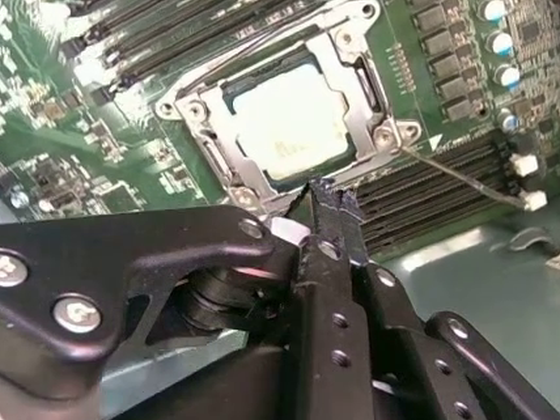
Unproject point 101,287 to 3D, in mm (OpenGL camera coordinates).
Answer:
(-26, -11, -76)

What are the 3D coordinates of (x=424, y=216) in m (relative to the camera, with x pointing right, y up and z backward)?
(0.071, -0.003, -0.255)

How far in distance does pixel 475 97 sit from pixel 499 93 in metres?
0.01

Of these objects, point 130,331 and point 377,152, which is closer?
point 130,331

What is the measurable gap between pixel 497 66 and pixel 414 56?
0.119 ft

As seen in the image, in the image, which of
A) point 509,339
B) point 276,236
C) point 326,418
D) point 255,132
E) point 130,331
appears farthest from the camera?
point 255,132

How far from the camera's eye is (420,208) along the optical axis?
0.25m

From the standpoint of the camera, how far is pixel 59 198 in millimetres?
251

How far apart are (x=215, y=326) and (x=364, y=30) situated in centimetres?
15.2

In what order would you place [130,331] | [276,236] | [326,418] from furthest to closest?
[276,236]
[130,331]
[326,418]

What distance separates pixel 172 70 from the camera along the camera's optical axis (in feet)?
0.73

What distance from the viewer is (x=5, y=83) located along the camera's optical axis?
0.739ft

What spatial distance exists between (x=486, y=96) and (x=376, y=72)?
53 millimetres

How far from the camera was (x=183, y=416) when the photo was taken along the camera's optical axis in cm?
6.6

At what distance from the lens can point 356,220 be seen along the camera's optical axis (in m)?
0.15

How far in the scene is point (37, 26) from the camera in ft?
0.70

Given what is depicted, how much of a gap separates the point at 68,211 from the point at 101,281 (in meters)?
0.19

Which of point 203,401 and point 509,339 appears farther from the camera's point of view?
point 509,339

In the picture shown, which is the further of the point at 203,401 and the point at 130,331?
the point at 130,331

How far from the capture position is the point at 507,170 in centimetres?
23.1

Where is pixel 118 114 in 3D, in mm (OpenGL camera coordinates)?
(-71, 42, -232)

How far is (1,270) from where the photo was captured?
7.0 centimetres

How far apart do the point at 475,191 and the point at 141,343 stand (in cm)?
19.9
